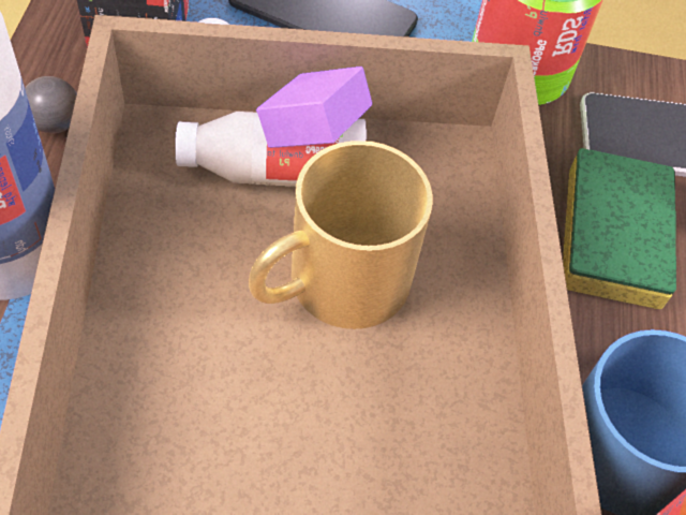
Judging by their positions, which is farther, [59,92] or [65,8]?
[65,8]

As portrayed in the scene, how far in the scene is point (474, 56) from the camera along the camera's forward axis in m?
0.628

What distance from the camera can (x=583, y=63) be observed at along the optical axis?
0.741 meters

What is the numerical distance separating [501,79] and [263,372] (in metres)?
0.271

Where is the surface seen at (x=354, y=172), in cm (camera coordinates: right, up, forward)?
(0.7, 5.4, 56.9)

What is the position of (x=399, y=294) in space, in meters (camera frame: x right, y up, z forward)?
(0.035, -0.023, 0.567)

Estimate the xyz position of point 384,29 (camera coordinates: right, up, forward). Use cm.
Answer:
(3.3, 18.4, 73.0)

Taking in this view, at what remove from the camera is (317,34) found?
2.048 feet

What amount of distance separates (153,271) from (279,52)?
0.174 meters

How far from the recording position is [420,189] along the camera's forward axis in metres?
0.544

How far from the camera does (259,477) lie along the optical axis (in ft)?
1.713

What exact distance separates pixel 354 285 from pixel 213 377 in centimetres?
10.4

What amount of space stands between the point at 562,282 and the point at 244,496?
221mm

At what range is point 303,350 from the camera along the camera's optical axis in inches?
22.43

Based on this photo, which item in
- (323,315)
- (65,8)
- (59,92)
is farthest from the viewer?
(65,8)

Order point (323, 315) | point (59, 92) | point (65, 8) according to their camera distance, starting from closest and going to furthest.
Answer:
point (323, 315) → point (59, 92) → point (65, 8)

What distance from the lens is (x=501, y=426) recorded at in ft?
1.808

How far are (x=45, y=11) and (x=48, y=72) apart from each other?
0.067m

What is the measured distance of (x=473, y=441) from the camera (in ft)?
1.786

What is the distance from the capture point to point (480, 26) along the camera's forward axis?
2.226 ft

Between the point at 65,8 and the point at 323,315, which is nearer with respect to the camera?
the point at 323,315

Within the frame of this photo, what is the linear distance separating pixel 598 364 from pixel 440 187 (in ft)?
0.658
